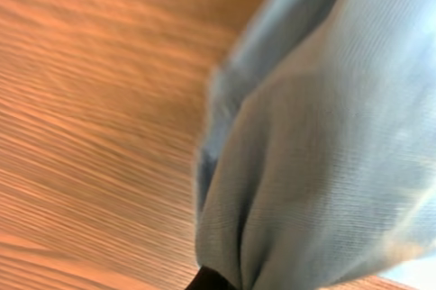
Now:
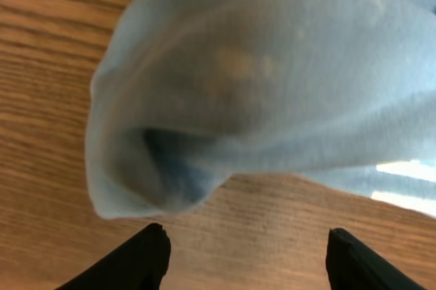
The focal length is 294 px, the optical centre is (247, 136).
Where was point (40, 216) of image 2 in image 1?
[119, 216]
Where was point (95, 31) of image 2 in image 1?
[189, 68]
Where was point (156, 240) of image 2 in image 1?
on the gripper
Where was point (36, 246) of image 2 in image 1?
[111, 241]
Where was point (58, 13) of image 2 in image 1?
[161, 51]
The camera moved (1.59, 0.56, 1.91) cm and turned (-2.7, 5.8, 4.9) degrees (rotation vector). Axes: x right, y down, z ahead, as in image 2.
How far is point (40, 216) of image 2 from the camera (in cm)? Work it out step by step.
In image 1: (119, 216)
Lens distortion: small
With the camera's turn undone = (119, 216) rotated by (2.7, -5.8, -4.9) degrees = (91, 217)
Disparity in x = 91 − 40 = 51 px
Pixels from centre = 91 − 247 = -156 px
Depth = (focal length × move right − pixels from centre × move ahead) ÷ disparity = (294 × 1.59 − (-156) × 1.91) ÷ 51 = (467.46 − (-297.96)) ÷ 51 = 765.42 ÷ 51 = 15.0 cm
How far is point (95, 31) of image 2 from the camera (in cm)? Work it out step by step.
In image 1: (189, 68)
Lens distortion: small
With the camera's turn undone = (189, 68) rotated by (2.7, -5.8, -4.9) degrees = (150, 58)
Disparity in x = 150 − 95 = 55 px
Pixels from centre = 150 − 247 = -97 px
Depth = (focal length × move right − pixels from centre × move ahead) ÷ disparity = (294 × 1.59 − (-97) × 1.91) ÷ 55 = (467.46 − (-185.27)) ÷ 55 = 652.73 ÷ 55 = 11.9 cm
